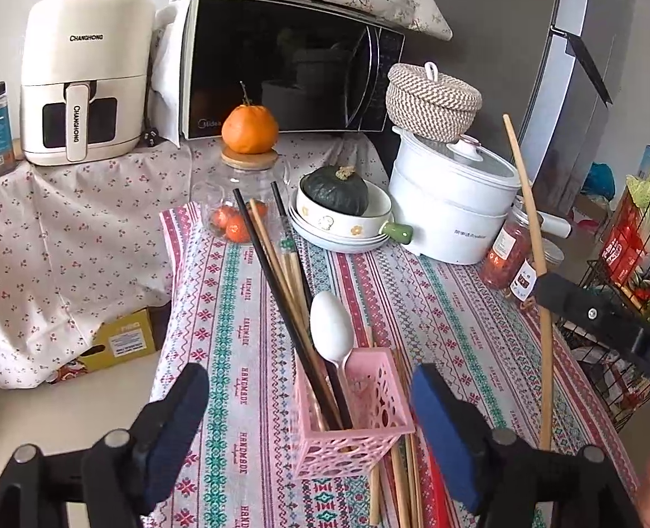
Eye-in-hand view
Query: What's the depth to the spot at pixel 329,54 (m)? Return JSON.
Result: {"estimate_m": 0.548}
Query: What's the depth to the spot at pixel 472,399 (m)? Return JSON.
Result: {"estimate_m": 0.351}
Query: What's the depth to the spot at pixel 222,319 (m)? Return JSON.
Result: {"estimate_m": 0.373}
